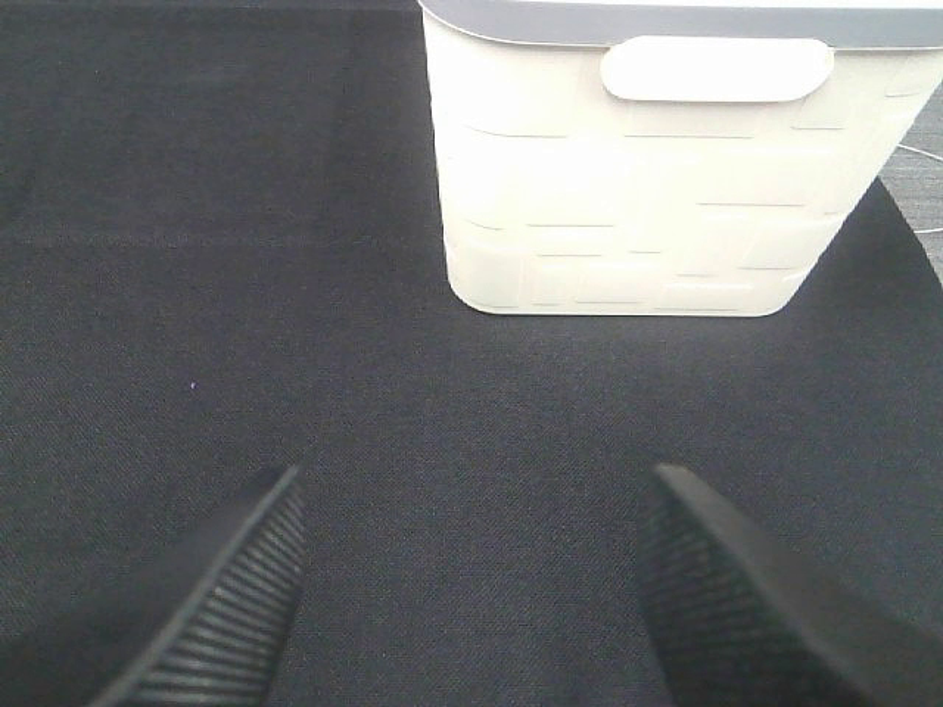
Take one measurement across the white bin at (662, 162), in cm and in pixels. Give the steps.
Real size ≈ 21.3 cm
Opposite edges: (436, 158), (887, 158)
Size in the image = 887 - 436 = 451 px
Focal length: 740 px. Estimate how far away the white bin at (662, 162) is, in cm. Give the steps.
Depth = focal length * real size / size in the image = 740 * 21.3 / 451 = 34.9 cm
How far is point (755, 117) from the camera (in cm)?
32.7
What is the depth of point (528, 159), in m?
0.347
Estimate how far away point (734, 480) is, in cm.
38.4
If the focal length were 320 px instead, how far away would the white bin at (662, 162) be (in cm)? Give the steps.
Depth = focal length * real size / size in the image = 320 * 21.3 / 451 = 15.1 cm
